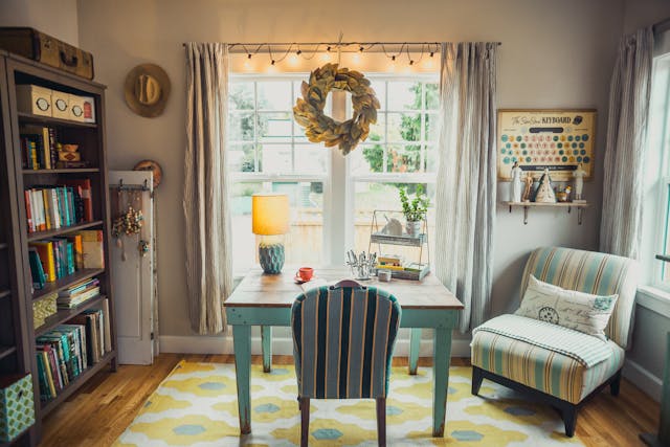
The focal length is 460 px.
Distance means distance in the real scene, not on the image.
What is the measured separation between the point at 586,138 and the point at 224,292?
2.84m

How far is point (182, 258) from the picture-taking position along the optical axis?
345 cm

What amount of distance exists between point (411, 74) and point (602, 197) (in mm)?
1621

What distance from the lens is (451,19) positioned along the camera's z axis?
3205 mm

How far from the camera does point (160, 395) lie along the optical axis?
9.41 ft

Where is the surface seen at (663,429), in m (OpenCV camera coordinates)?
(1.68, 1.05, 2.34)

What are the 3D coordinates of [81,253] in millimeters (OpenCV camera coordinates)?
(-1675, 200, 3020)

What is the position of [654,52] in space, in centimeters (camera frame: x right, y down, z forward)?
(203, -108, 290)

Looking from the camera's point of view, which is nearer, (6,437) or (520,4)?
(6,437)

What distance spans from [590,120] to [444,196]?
116 centimetres

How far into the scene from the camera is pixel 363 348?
206 centimetres

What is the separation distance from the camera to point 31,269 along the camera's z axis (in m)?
2.54

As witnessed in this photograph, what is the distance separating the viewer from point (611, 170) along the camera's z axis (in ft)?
10.2

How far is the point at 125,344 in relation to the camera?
3301mm

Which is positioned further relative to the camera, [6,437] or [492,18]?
[492,18]

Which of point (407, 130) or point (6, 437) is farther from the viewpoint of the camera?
point (407, 130)

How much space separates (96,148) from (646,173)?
361 centimetres

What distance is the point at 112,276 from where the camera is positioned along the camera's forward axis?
10.5 ft

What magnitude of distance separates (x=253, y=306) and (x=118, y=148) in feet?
6.02

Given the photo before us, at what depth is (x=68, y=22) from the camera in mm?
3193

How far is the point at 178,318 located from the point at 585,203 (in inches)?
122
